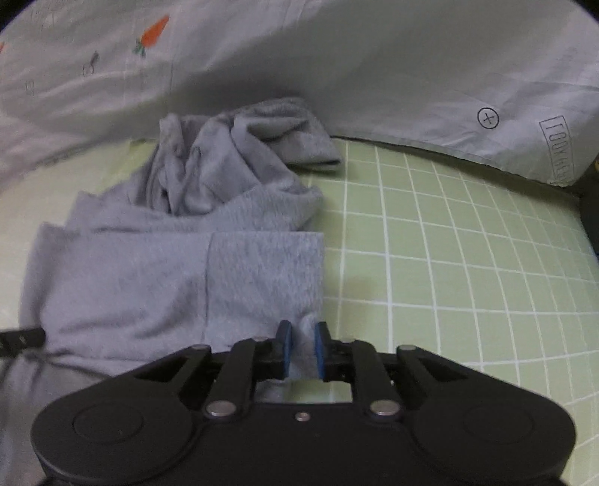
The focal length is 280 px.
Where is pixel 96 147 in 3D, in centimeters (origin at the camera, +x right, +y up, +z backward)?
(-37.4, 19.7, -36.9)

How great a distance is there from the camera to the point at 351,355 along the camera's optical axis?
86mm

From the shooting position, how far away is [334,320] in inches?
7.56

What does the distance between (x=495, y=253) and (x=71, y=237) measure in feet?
1.359

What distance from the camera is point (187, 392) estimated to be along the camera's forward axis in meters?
0.062

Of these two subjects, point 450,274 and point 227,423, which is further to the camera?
point 450,274

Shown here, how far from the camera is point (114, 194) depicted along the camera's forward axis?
0.260 metres

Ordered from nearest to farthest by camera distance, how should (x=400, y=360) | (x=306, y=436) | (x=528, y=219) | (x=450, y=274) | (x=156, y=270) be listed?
(x=306, y=436), (x=400, y=360), (x=156, y=270), (x=450, y=274), (x=528, y=219)

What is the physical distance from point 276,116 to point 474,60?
0.781 ft

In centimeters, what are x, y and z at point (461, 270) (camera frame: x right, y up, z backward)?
(13.7, -1.2, -21.9)

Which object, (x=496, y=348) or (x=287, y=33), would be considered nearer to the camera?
(x=496, y=348)

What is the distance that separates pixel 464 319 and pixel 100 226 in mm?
335

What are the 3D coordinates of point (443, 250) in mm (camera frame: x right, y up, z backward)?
(125, 6, -232)

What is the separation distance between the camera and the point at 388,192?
27.9cm

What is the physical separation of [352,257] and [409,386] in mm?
162

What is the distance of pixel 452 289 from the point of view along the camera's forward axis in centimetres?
20.8

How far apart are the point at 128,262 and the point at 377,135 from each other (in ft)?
1.009

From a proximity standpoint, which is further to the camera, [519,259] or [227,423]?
[519,259]

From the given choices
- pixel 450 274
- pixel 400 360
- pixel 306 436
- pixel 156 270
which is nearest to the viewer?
pixel 306 436

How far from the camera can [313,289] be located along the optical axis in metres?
0.147

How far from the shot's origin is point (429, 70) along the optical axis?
23.9 cm

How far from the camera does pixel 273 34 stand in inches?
8.98

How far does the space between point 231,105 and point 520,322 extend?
0.399 metres
